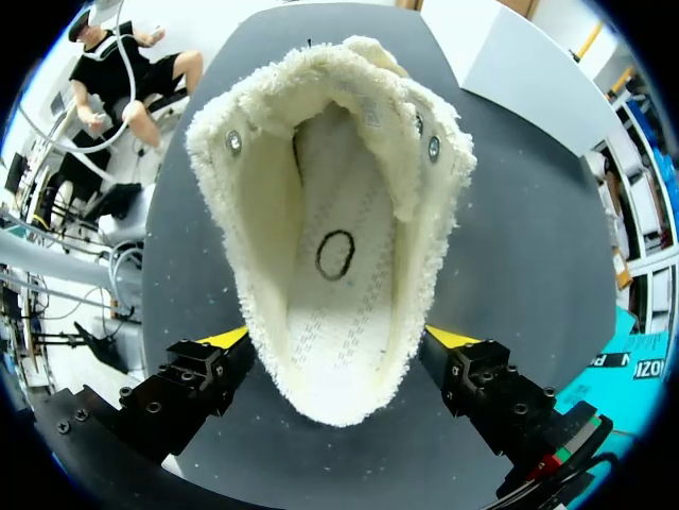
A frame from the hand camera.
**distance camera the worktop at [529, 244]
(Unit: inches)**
Roughly 6.1 in from the viewpoint.

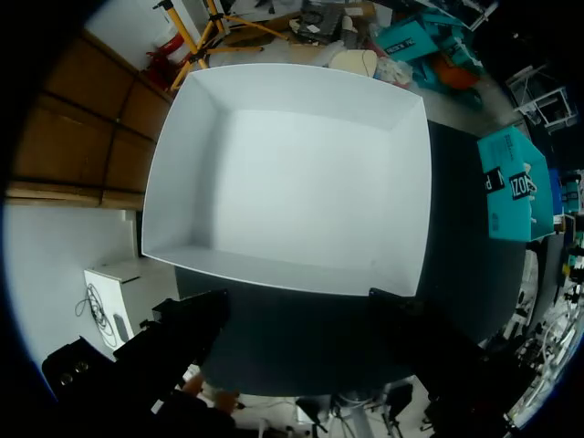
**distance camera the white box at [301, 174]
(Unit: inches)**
Roughly 13.3 in from the viewpoint.

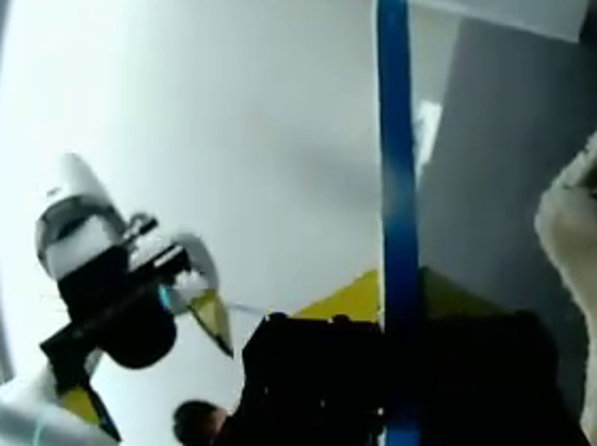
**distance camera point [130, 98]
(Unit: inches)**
Roughly 63.0 in from the viewpoint.

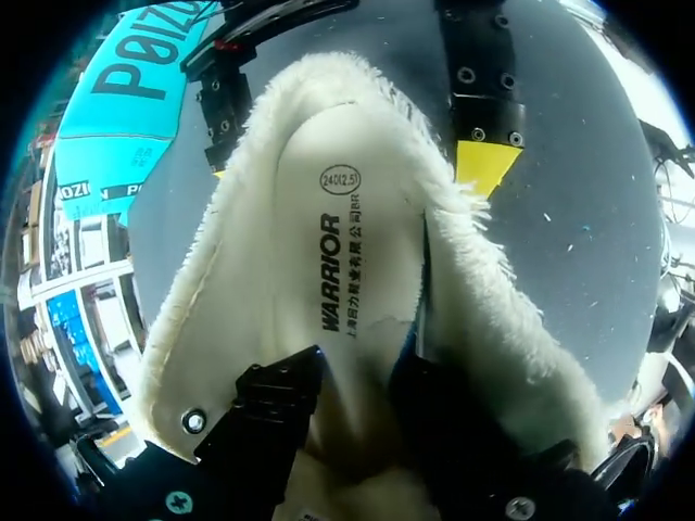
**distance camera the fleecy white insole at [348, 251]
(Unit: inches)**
Roughly 3.4 in from the viewpoint.

